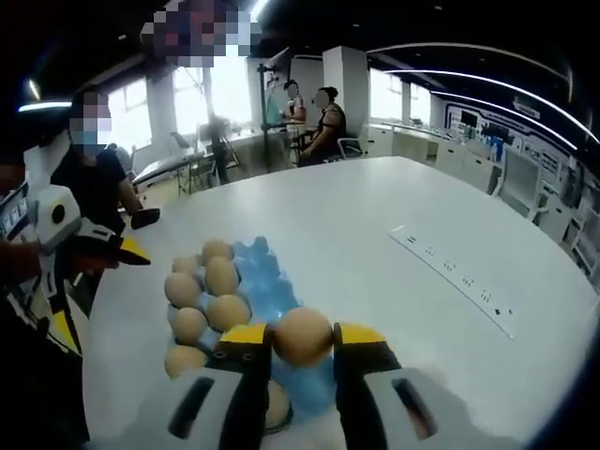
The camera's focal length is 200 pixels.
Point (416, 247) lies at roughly two hundred ninety-seven millimetres from the camera.
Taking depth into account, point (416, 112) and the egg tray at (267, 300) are six thousand nine hundred twelve millimetres apart.
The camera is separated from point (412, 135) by two thousand five hundred fifty-three millimetres.
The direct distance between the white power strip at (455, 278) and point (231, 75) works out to four thousand six hundred fifty-nine millimetres.
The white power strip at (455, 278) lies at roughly two hundred twenty-eight millimetres from the camera.
